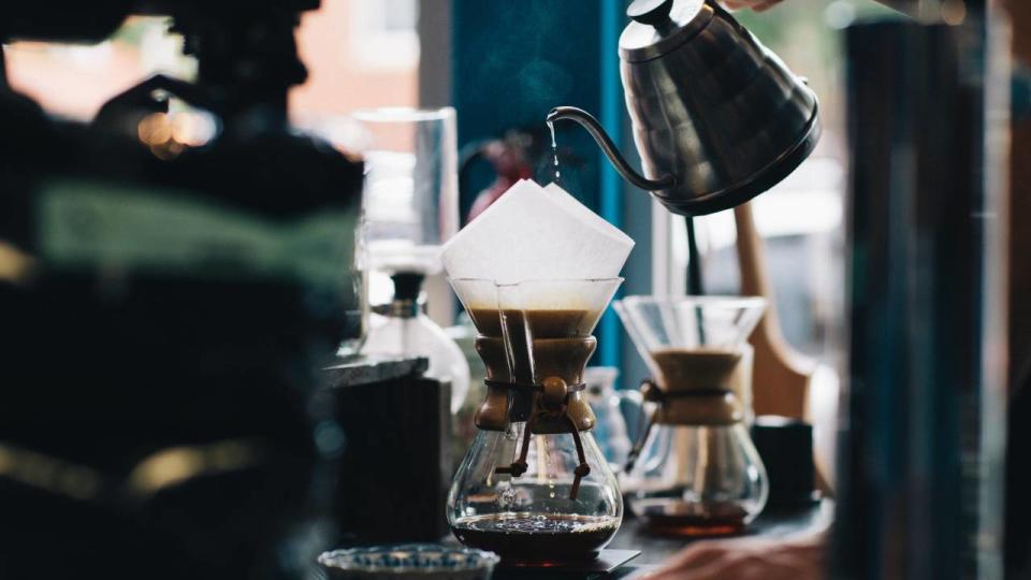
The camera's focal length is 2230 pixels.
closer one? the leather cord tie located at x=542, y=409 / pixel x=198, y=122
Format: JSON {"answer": "pixel x=198, y=122"}
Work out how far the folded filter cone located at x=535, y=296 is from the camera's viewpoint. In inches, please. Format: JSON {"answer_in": 65.2}
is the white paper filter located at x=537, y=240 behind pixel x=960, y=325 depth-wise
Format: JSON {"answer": true}
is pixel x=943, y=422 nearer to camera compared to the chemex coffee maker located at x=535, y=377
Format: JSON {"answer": true}
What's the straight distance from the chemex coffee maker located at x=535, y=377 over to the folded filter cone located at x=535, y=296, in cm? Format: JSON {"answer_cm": 6.2}
